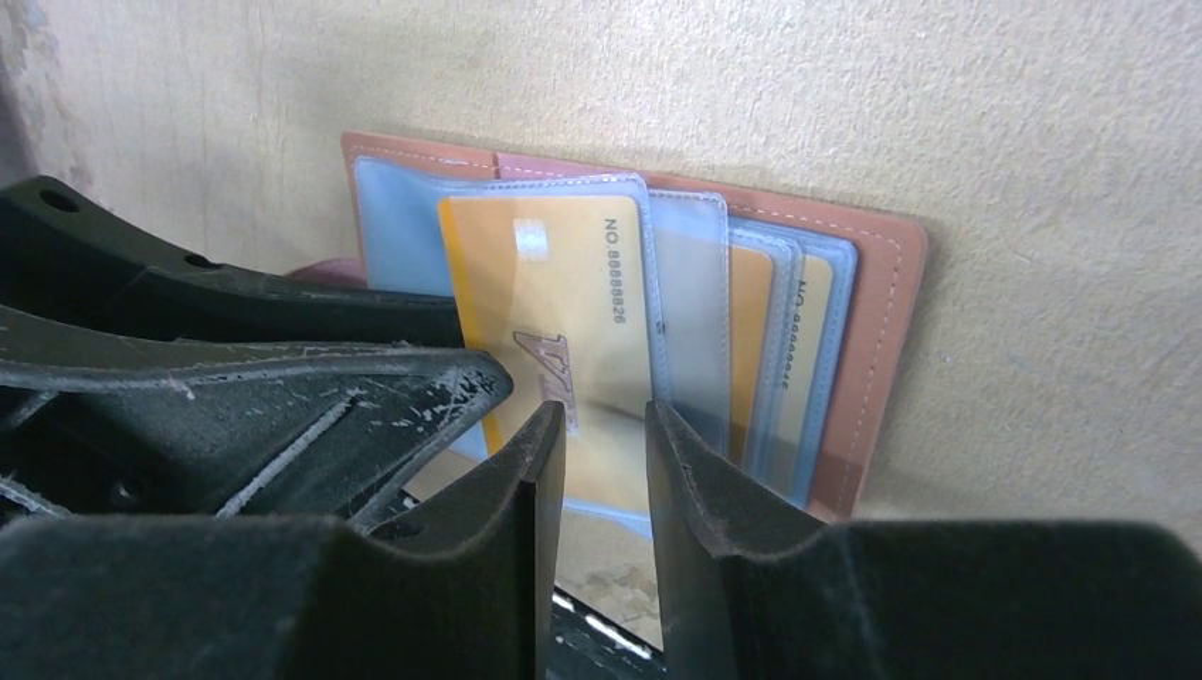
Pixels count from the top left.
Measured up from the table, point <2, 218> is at 0.080m.
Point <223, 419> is 0.074m above the table.
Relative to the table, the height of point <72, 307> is 0.076m.
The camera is 0.124m above the table.
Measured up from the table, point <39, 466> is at 0.101m.
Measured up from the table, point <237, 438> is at 0.073m.
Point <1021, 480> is 0.000m above the table.
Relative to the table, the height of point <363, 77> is 0.000m.
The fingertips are 0.017m off the table.
